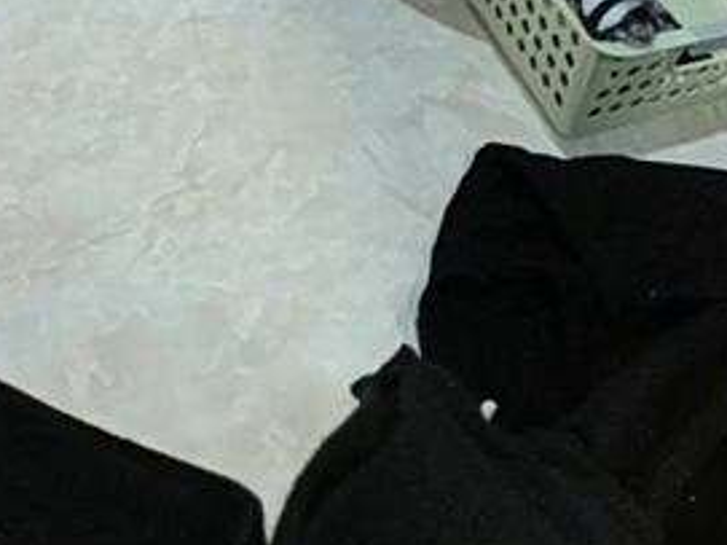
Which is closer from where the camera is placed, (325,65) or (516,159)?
(516,159)

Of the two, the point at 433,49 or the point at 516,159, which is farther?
the point at 433,49

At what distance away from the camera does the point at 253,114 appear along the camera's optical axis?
1.646ft

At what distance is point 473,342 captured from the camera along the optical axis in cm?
43.2

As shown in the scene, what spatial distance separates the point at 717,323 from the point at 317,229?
0.20 meters

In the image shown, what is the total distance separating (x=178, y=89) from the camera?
508 mm

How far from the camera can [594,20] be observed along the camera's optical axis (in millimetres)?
436

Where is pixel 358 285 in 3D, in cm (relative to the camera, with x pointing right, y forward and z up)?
(-0.3, 45.0, -0.7)

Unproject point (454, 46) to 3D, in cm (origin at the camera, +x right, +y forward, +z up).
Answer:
(5.7, 54.7, 13.7)

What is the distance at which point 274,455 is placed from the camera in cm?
39.7

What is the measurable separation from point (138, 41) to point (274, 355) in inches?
8.83

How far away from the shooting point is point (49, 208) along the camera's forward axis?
45.5 cm

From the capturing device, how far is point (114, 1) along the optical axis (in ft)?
1.78

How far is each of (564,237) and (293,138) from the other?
6.19 inches

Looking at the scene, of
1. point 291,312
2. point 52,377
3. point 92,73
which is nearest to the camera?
point 52,377

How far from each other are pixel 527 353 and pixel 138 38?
0.29 meters

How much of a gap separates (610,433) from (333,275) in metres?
0.16

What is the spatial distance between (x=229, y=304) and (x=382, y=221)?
92mm

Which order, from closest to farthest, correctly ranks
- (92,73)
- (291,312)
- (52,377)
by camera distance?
(52,377) < (291,312) < (92,73)

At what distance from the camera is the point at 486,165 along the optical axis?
0.48m

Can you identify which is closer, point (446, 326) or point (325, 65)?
point (446, 326)

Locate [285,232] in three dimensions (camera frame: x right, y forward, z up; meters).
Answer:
(-0.039, 0.462, 0.020)

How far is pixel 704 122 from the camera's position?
534 mm
